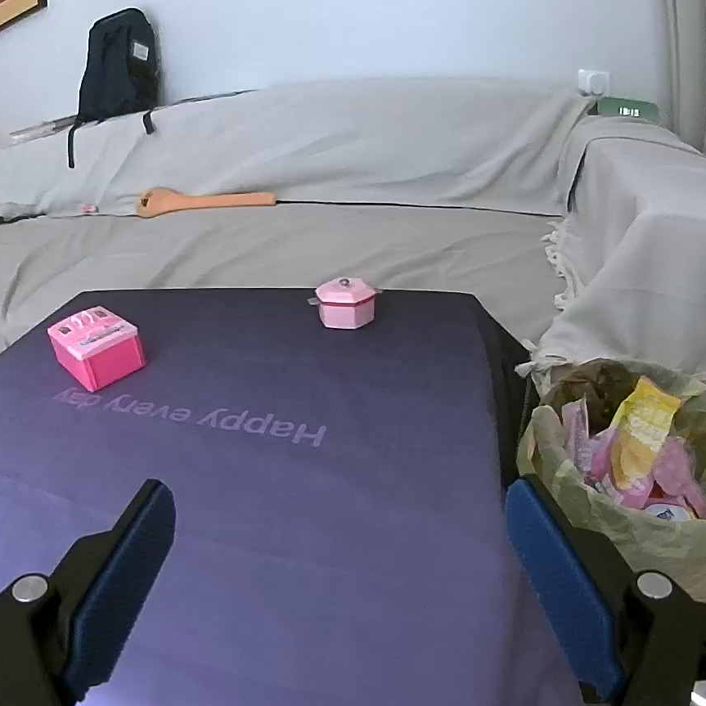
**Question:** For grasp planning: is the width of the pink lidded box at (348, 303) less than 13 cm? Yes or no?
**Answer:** Yes.

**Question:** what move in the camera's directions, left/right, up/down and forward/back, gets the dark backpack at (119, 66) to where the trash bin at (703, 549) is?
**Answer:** 90.9 cm to the right; 100.9 cm down; 96.2 cm back.

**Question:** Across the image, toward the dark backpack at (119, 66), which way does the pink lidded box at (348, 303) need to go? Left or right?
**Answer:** Left.

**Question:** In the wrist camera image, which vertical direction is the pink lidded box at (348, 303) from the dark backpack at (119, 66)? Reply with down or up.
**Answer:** Down.

